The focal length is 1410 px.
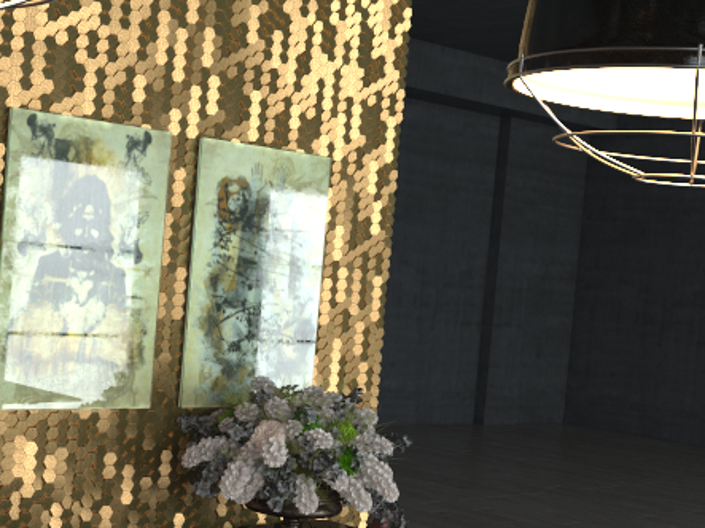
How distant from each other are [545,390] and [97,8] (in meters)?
13.8

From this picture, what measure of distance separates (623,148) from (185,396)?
13.5 m

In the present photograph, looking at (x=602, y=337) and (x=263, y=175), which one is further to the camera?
(x=602, y=337)

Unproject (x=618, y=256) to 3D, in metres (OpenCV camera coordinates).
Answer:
(3.40, -0.09, 18.18)

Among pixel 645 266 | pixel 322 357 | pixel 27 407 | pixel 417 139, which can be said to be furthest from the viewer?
pixel 645 266

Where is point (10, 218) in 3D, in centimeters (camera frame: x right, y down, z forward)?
(-121, -16, 497)

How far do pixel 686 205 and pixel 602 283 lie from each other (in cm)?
154

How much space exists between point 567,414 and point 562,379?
0.47 meters

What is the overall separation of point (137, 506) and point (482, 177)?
12339mm

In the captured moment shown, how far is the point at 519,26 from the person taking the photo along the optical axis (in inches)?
555

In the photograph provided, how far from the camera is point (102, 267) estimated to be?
207 inches

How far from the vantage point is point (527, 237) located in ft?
58.5

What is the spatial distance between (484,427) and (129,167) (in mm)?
12446

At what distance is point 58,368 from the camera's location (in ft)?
16.9

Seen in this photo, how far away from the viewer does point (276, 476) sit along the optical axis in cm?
529

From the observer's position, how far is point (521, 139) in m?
17.6

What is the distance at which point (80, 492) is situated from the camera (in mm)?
5281

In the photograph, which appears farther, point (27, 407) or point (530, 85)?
point (27, 407)

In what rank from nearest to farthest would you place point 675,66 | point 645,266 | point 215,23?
point 675,66 < point 215,23 < point 645,266

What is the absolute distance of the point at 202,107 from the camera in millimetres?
5599

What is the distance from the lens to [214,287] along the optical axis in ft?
18.5

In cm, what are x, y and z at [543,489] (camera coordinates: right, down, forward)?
(170, 201, 1256)

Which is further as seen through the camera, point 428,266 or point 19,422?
point 428,266
